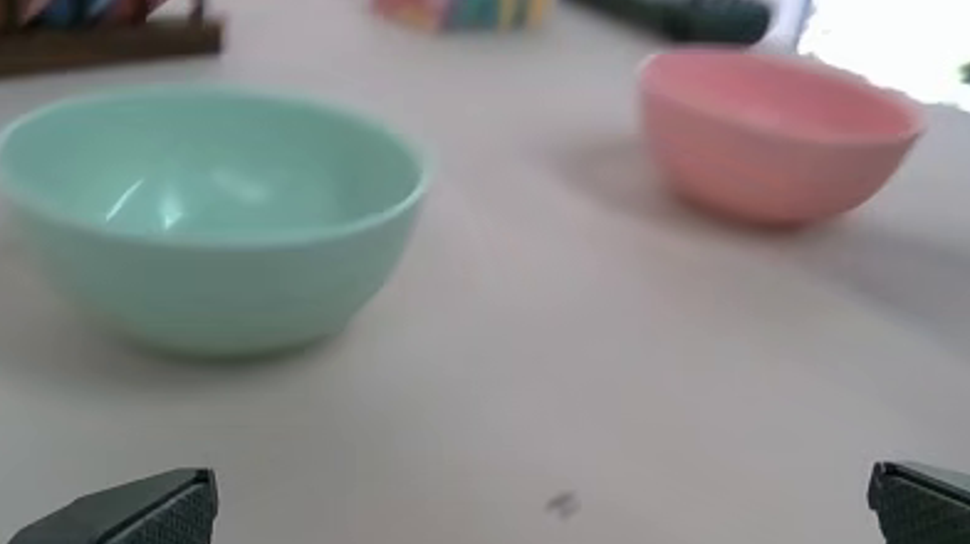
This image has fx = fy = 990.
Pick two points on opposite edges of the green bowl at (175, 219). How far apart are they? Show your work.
Physical span ≈ 11.2 cm
Edge pixels: (11, 205), (406, 240)
Span in pixels = √((406 − 11)² + (240 − 205)²) = 397 px
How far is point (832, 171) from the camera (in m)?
0.423
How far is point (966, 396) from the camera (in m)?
0.349
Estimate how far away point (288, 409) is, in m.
0.293
